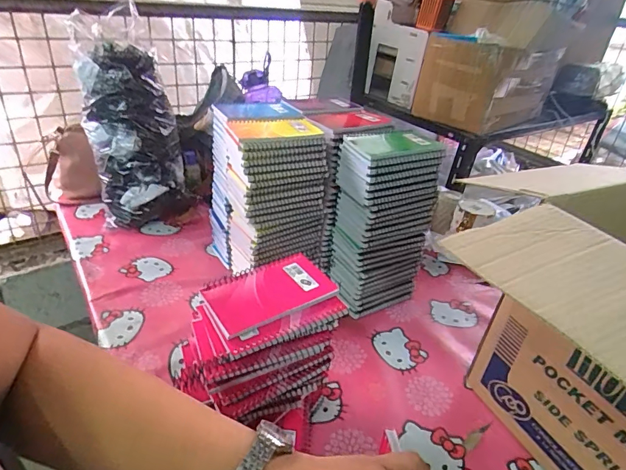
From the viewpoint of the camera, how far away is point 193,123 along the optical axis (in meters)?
0.986

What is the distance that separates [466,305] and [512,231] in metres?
0.377

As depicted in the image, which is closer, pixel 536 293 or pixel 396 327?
pixel 536 293

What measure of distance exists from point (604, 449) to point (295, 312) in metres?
0.340

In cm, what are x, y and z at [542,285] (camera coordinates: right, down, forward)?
(18.6, 4.1, 34.0)

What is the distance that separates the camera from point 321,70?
1.397 meters

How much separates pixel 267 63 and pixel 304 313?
0.963m

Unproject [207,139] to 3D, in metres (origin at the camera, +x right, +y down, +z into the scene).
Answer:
(-0.253, -0.231, 1.012)

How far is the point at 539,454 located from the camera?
0.513 metres

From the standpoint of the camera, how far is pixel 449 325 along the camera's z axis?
27.91 inches

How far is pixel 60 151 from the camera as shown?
90.9cm

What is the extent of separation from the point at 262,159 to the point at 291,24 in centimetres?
81.1

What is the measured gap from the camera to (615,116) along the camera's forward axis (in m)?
1.509

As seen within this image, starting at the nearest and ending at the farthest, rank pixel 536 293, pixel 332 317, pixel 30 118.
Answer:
pixel 536 293 < pixel 332 317 < pixel 30 118

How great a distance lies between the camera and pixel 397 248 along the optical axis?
2.244 ft

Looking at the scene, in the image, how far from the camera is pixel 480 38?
100.3cm

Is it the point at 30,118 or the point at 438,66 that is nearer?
the point at 30,118

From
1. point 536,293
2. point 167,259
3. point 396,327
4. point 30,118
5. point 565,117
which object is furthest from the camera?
point 565,117

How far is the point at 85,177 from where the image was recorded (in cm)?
91.7

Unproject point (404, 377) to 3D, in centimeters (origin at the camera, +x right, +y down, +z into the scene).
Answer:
(13.3, 20.6, 60.9)

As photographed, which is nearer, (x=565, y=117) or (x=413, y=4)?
(x=413, y=4)

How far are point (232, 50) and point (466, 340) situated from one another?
95.6cm

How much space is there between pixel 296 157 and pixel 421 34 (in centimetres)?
74.3
